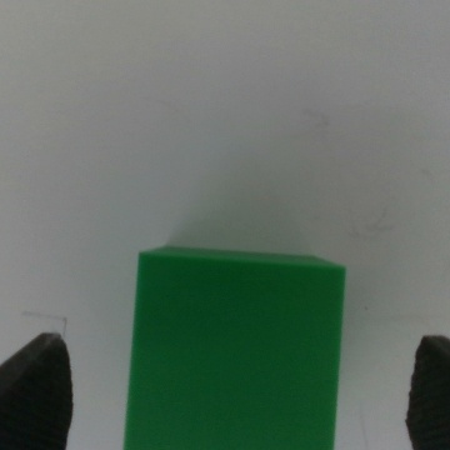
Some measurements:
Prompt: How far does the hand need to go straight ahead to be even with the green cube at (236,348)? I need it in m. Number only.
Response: 0.014

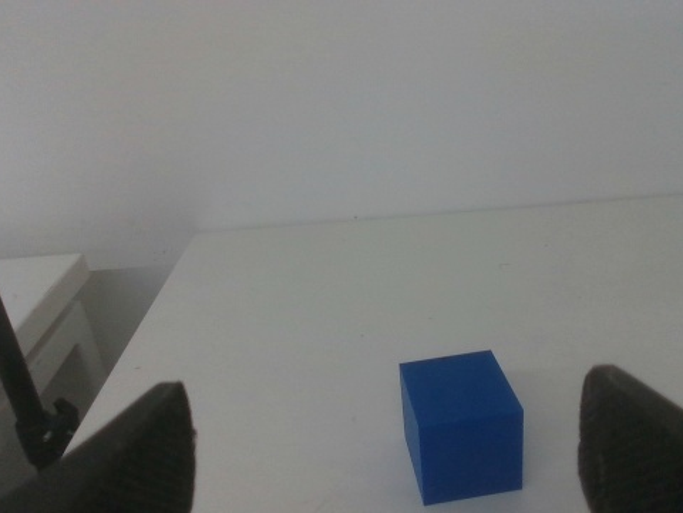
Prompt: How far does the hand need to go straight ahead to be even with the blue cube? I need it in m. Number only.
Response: 0.142

